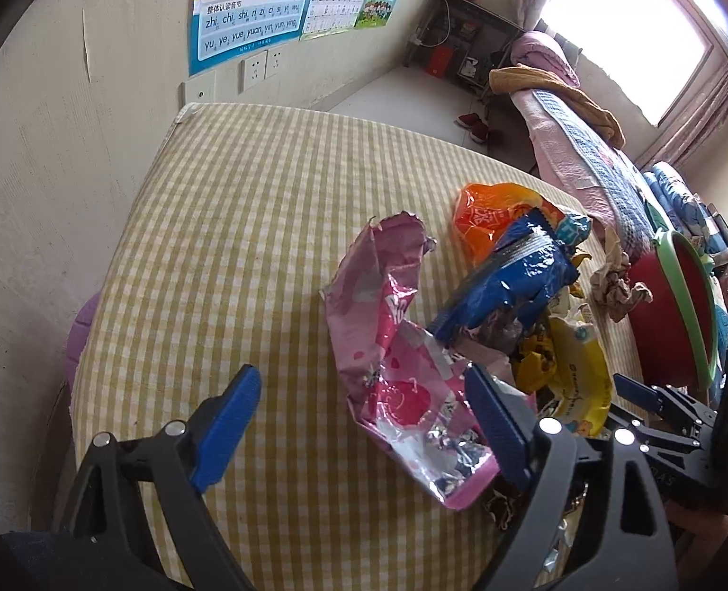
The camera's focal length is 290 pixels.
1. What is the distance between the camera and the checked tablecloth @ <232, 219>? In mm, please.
Approx. 173 millimeters.
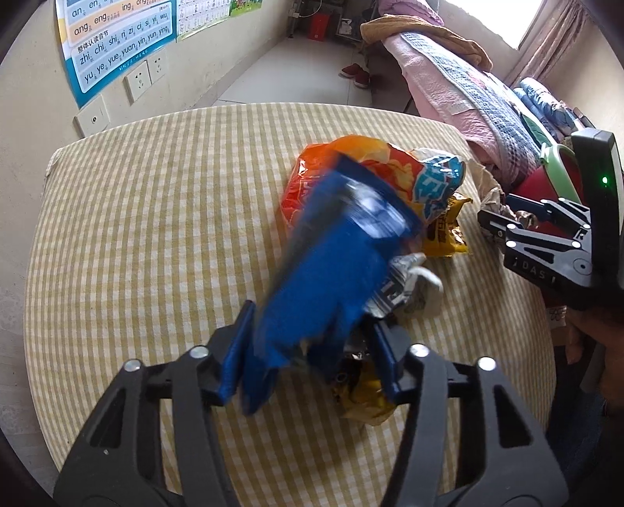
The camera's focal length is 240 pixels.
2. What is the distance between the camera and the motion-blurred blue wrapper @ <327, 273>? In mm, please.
Approx. 81 millimeters.
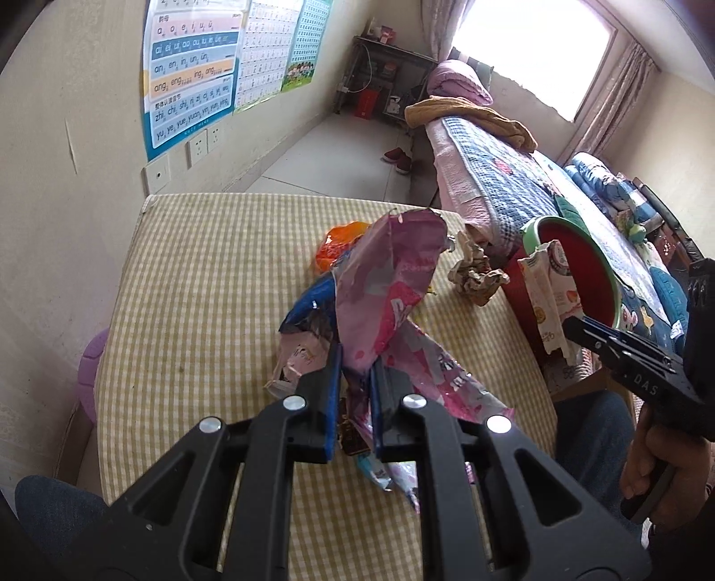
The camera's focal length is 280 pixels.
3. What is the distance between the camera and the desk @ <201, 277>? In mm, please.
Approx. 277 millimeters.
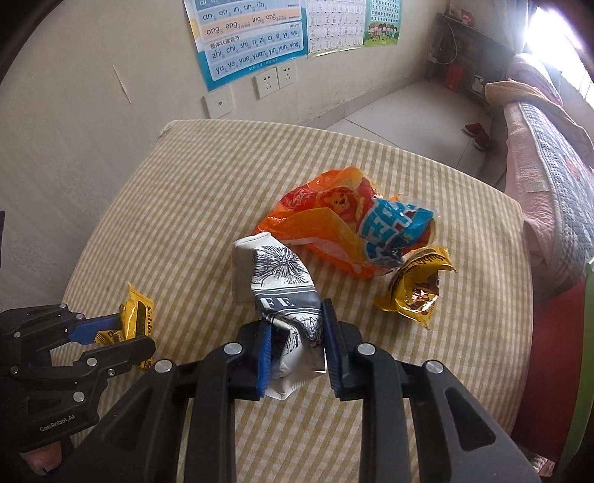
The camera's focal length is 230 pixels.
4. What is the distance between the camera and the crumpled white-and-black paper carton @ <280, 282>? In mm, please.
Approx. 114 millimeters.
